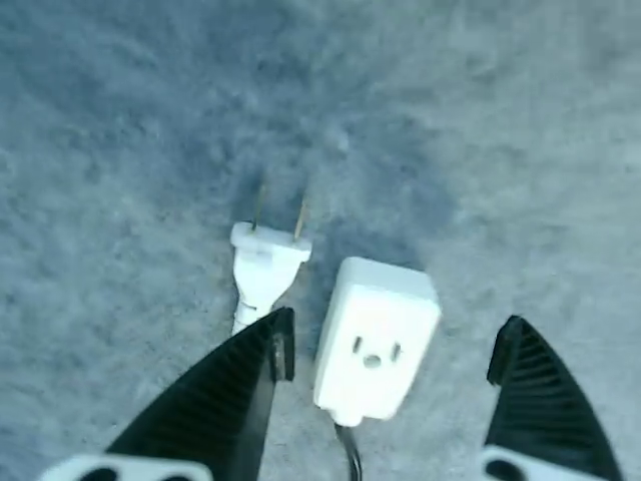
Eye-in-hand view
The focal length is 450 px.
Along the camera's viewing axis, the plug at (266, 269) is 5.2 inches out.
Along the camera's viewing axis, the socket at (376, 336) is 5.2 inches out.
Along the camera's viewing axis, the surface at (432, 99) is 5.1 inches out.
